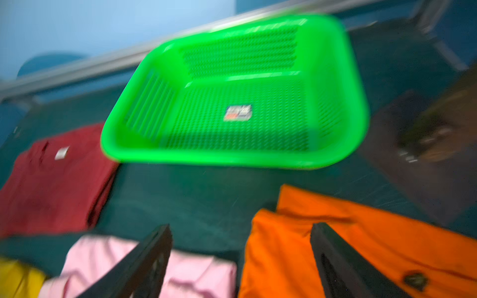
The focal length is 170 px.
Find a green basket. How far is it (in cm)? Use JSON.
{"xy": [249, 94], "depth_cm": 38.0}
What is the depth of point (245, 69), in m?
0.389
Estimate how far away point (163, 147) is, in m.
0.361
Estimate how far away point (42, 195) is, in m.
0.378
